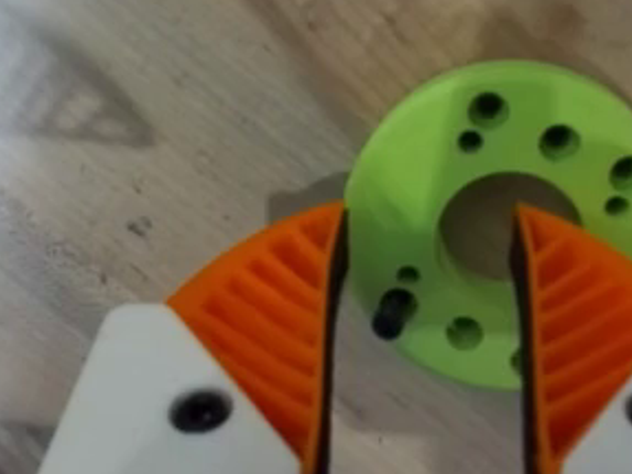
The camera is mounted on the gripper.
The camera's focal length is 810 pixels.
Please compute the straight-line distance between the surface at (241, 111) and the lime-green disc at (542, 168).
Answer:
8.6 cm.
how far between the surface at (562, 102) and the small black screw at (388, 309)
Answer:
6.6 cm.
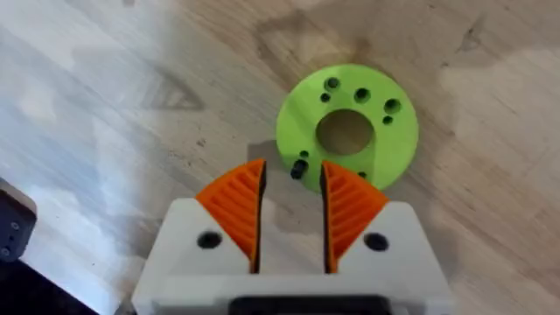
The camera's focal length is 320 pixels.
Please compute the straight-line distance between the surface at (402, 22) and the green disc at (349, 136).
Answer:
7.7 cm.
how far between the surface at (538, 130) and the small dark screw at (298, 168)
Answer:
15.1 cm.
